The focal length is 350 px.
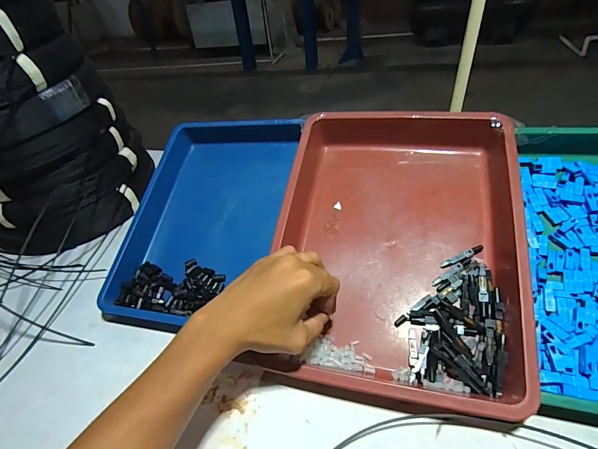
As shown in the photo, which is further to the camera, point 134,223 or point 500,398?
point 134,223

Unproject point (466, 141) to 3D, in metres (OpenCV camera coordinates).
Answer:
(0.224, -0.112, 0.465)

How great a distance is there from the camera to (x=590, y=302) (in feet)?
1.159

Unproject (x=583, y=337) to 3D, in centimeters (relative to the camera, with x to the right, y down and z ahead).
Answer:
(27.3, 10.9, 33.4)

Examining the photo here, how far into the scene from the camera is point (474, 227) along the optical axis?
16.60 inches

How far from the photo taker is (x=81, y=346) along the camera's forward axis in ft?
1.429

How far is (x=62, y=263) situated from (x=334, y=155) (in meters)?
0.472

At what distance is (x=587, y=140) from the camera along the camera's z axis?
1.396 ft

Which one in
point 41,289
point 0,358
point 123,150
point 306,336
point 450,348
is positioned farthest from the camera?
point 123,150

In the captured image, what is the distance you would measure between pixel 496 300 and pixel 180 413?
320 mm

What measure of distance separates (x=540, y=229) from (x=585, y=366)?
150mm

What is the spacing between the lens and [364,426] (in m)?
0.326

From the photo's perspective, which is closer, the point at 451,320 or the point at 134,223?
the point at 451,320

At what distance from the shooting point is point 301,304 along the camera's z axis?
303 millimetres

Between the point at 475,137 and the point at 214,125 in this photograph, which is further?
the point at 214,125

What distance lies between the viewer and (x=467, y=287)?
15.06 inches

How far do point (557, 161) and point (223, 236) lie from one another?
0.448 metres

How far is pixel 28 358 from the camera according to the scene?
0.429 metres

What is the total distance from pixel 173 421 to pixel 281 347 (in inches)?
3.84

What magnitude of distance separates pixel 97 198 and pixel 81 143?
0.092 m

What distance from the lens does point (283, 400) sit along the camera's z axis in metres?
0.354

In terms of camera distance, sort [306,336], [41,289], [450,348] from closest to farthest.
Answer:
[306,336]
[450,348]
[41,289]

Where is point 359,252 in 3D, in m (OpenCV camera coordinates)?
(0.077, 0.035, 0.440)
